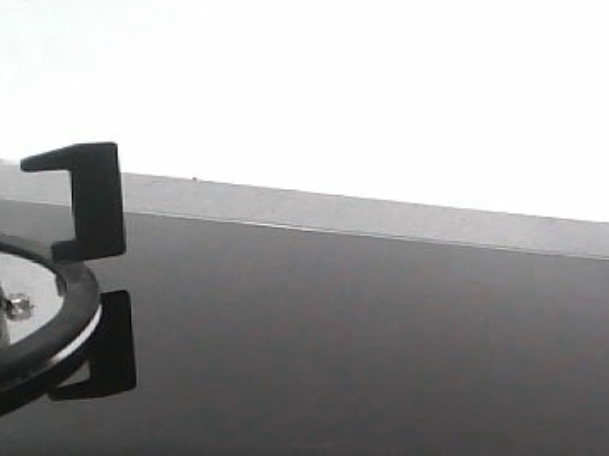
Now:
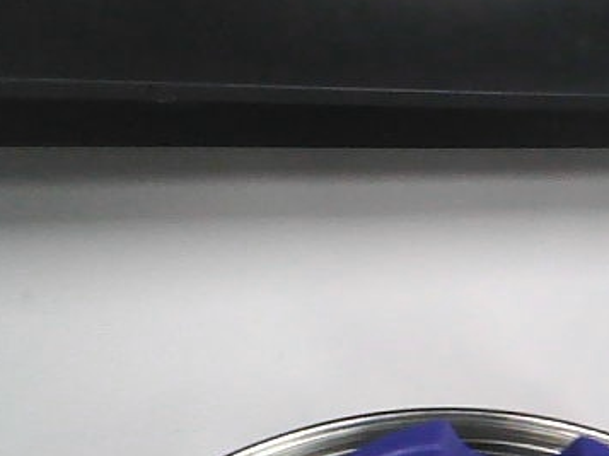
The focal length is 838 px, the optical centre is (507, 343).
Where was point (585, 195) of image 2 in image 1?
out of view
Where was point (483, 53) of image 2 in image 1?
out of view
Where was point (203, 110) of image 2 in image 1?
out of view
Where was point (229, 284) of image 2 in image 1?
out of view
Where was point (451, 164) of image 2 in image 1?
out of view
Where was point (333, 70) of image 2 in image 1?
out of view
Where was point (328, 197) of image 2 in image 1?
out of view
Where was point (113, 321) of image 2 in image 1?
out of view
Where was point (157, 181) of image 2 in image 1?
out of view
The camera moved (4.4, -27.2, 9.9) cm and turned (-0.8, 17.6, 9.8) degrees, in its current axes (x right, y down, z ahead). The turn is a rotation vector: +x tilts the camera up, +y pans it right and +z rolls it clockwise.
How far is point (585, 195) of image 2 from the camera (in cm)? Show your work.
Same point in image 1: out of view, so can't triangulate
Estimated depth ≈ 43.6 cm
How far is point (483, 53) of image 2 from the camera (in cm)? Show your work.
Same point in image 1: out of view, so can't triangulate
Estimated depth ≈ 33.2 cm
